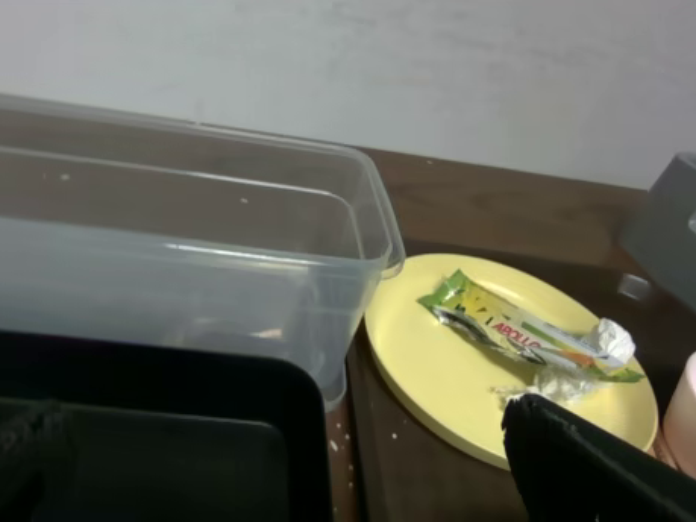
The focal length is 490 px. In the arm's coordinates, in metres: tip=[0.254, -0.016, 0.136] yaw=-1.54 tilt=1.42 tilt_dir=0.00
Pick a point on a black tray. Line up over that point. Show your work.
Black tray: at (26, 430)
Going straight down, the gripper lands: below the image
Error right in the image ≈ -0.043 m
Error up in the image ≈ -0.012 m, ignoring height (the point only appears above the landing spot because of the viewpoint)
Image right, in the arm's axes = (cos(yaw), sin(yaw)) = (cos(-1.54), sin(-1.54)) = (0.031, -1.000)
Image up, in the arm's axes = (-sin(yaw), cos(yaw)) = (1.000, 0.031)
Move = error right · image right + error up · image up = -0.043 · (0.031, -1.000) + (-0.012) · (1.000, 0.031) = (-0.013, 0.043) m
New position = tip + move = (0.254, -0.016) + (-0.013, 0.043) = (0.241, 0.027) m
Length of the move = √((-0.013)² + 0.043²) = 0.045 m
Lined up to begin with (within 0.02 m)? 0.045 ≥ 0.02, so no
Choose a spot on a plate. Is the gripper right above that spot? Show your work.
Plate: at (482, 386)
Going straight down, the gripper lands: below the image
Error right in the image ≈ 0.153 m
Error up in the image ≈ 0.147 m
Image right, in the arm's axes = (cos(yaw), sin(yaw)) = (cos(-1.54), sin(-1.54)) = (0.031, -1.000)
Image up, in the arm's axes = (-sin(yaw), cos(yaw)) = (1.000, 0.031)
Move = error right · image right + error up · image up = 0.153 · (0.031, -1.000) + 0.147 · (1.000, 0.031) = (0.152, -0.148) m
New position = tip + move = (0.254, -0.016) + (0.152, -0.148) = (0.406, -0.164) m
Length of the move = √(0.152² + (-0.148)²) = 0.212 m
Lined up (within 0.02 m)? 0.212 ≥ 0.02, so no
